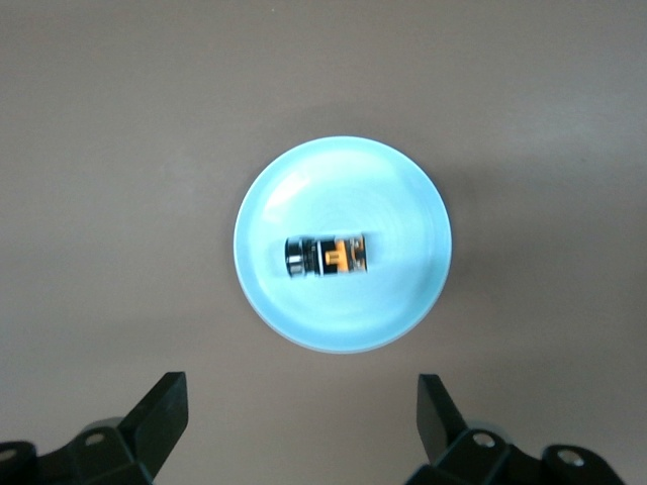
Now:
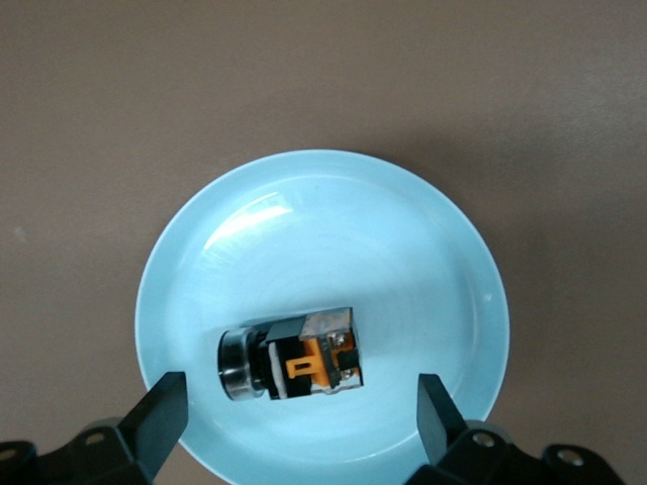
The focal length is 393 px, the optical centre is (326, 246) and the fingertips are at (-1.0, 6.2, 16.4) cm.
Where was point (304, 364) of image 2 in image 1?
[335, 255]
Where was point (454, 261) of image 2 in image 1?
[424, 210]
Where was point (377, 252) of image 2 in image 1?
[380, 201]
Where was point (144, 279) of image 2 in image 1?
[242, 207]
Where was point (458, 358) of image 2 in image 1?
[421, 265]
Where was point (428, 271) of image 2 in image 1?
[408, 215]
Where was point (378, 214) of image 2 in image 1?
[383, 179]
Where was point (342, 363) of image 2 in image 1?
[357, 256]
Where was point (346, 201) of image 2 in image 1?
[364, 169]
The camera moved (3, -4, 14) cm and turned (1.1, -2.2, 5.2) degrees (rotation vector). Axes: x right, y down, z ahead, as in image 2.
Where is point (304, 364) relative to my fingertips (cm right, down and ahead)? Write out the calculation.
Same point in image 1: (335, 255)
Lens distortion: small
Corrected for the turn = (335, 255) rotated by (-1.1, 2.2, -5.2) degrees = (351, 261)
Disparity in y = 261 - 364 = -103 px
Pixels from centre = 261 - 246 = 15 px
Depth = (focal length * move down - pixels from centre * move ahead) / disparity = (393 * (-4) - 15 * 14) / (-103) = (-1572 - 210) / (-103) = -1782 / (-103) = 17.3 cm
Right of the camera = (x - centre x) * depth / focal length = (304 - 326) * 17.3 / 393 = -1.0 cm
Down from the camera = (y - centre y) * depth / focal length = (364 - 246) * 17.3 / 393 = 5.2 cm
Offset = (right, down, depth) - fingertips = (-1.0, 5.2, 17.3) - (-1.0, 6.2, 16.4) = (0.0, -1.0, 0.9) cm
Between the fingers? maybe
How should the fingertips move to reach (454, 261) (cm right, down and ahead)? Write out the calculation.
Same point in image 1: (424, 210)
Lens distortion: small
Corrected for the turn = (424, 210) rotated by (-1.1, 2.2, -5.2) degrees = (437, 208)
Disparity in y = 208 - 261 = -53 px
Pixels from centre = 208 - 246 = -38 px
Depth = (focal length * move down - pixels from centre * move ahead) / disparity = (393 * (-4) - (-38) * 14) / (-53) = (-1572 - (-532)) / (-53) = -1040 / (-53) = 19.6 cm
Right of the camera = (x - centre x) * depth / focal length = (454 - 326) * 19.6 / 393 = 6.4 cm
Down from the camera = (y - centre y) * depth / focal length = (261 - 246) * 19.6 / 393 = 0.7 cm
Offset = (right, down, depth) - fingertips = (6.4, 0.7, 19.6) - (-1.0, 6.2, 16.4) = (7.4, -5.5, 3.2) cm
Between the fingers? no
